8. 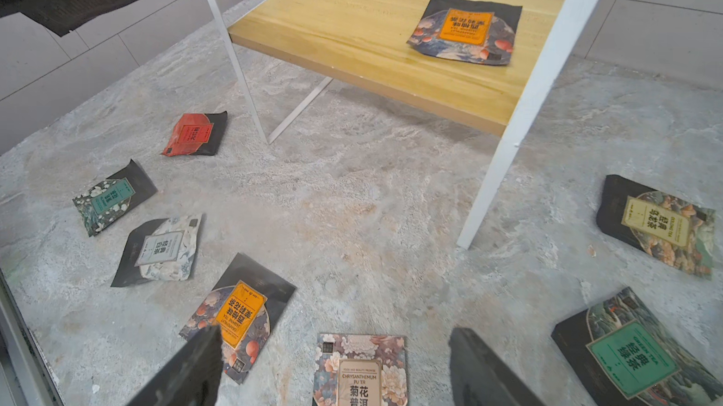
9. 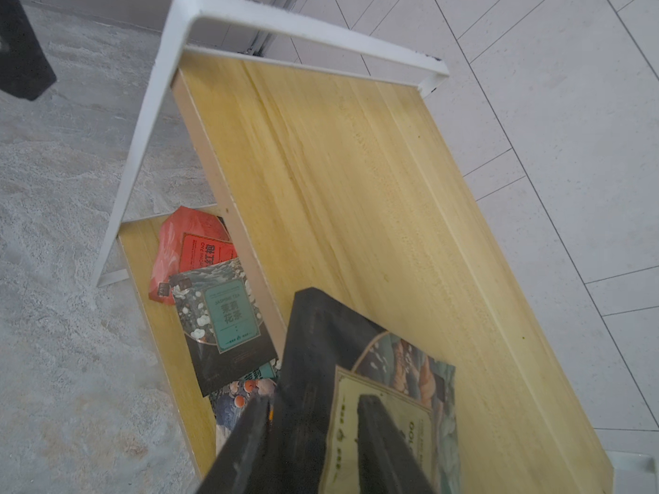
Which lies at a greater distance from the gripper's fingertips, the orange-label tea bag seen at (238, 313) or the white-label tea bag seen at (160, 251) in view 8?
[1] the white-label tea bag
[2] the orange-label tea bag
[1] the white-label tea bag
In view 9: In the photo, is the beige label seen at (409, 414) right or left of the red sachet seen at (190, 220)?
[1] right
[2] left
[1] right
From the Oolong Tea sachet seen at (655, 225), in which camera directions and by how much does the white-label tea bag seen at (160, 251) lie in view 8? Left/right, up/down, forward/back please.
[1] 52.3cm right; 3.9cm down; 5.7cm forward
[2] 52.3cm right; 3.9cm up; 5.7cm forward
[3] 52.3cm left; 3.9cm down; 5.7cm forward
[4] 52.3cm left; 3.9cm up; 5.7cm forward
[3] 52.3cm left; 3.9cm down; 5.7cm forward
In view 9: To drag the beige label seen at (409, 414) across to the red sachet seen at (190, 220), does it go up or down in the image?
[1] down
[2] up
[2] up
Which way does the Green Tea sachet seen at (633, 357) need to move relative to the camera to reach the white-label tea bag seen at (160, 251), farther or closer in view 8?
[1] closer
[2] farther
[2] farther
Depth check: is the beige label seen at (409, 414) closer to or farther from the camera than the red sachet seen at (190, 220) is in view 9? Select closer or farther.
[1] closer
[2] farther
[1] closer
